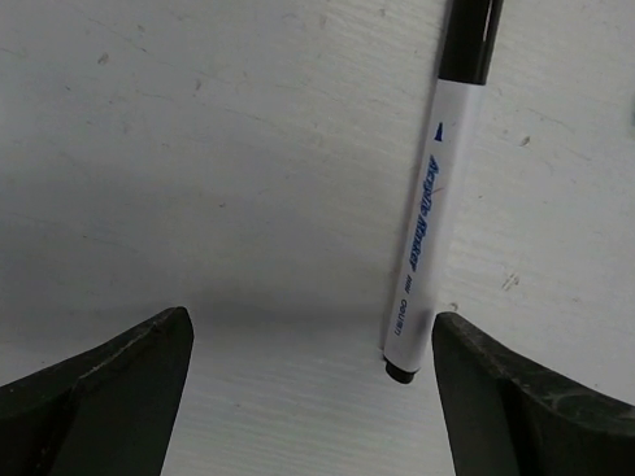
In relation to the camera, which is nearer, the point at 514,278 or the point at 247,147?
the point at 247,147

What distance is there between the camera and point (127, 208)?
0.142 m

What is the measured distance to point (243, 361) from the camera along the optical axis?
0.538 ft

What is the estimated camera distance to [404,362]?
0.534ft

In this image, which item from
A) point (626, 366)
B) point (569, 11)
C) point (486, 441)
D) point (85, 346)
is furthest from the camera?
point (626, 366)

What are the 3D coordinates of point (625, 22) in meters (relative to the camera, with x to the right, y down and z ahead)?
(0.082, -0.058, 0.136)

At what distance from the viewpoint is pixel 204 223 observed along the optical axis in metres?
0.146

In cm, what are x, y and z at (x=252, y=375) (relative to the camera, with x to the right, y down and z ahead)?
(-2.1, 4.5, 16.6)

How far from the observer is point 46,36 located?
0.125 m

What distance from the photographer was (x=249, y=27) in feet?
0.422

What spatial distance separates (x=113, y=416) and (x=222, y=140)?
0.074 metres

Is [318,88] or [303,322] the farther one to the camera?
[303,322]

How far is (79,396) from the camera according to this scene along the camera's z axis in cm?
8.5

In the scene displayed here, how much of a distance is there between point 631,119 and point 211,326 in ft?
0.456

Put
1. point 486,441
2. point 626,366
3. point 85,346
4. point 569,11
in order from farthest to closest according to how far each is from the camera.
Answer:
point 626,366 > point 85,346 > point 569,11 > point 486,441

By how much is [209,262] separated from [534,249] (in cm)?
10.0

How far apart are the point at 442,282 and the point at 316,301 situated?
1.57 inches

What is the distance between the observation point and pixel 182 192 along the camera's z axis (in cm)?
14.2

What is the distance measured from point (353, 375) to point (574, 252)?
0.269 feet

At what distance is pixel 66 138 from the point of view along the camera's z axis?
0.440 ft

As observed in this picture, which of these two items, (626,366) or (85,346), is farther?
(626,366)

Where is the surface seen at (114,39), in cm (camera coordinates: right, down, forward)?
(-4.9, -4.8, 12.7)

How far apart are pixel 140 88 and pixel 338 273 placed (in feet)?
0.244
